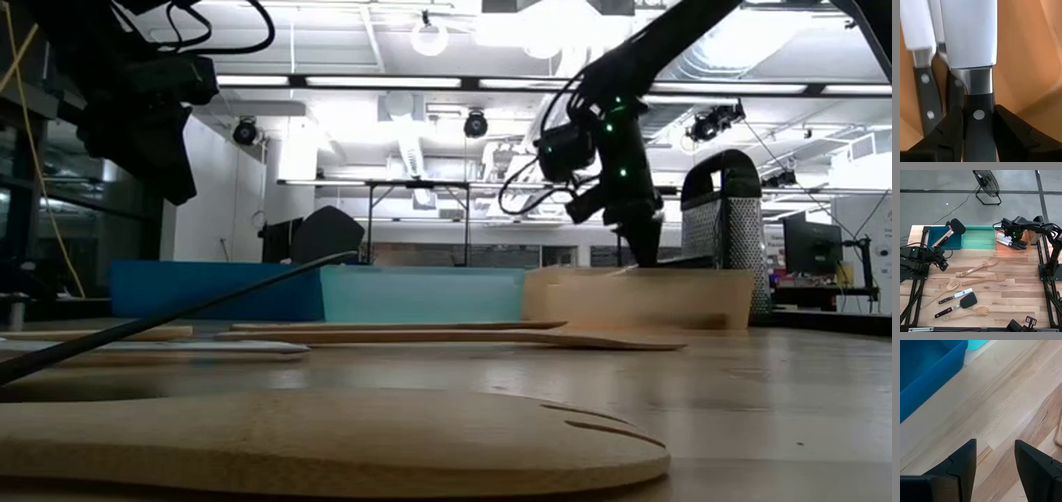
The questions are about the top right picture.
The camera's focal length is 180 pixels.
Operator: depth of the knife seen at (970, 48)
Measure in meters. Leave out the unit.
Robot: 0.084
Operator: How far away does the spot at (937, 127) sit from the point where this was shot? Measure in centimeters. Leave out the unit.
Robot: 7.4
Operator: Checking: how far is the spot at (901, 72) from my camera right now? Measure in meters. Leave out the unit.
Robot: 0.147
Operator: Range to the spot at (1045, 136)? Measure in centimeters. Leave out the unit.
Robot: 7.1
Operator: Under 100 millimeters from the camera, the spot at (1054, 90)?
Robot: no
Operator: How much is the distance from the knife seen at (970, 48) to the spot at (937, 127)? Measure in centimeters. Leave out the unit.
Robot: 3.9
